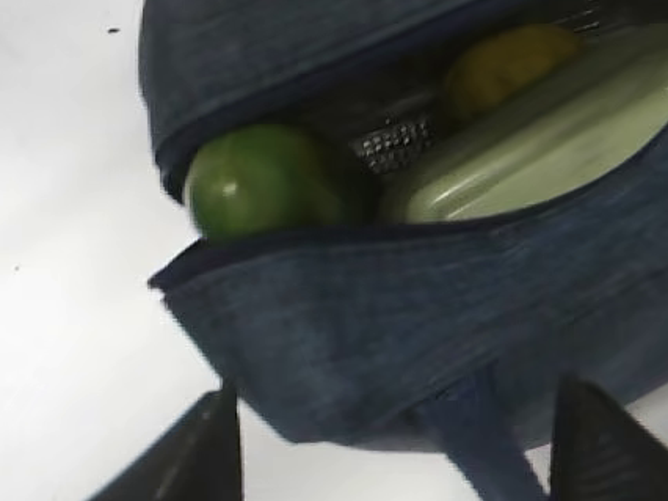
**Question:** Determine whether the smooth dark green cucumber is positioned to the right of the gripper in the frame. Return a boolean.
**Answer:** false

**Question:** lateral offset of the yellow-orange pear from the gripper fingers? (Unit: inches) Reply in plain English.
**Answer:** 2.1 inches right or so.

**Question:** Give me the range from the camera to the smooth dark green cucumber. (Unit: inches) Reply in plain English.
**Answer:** Depth: 7.4 inches.

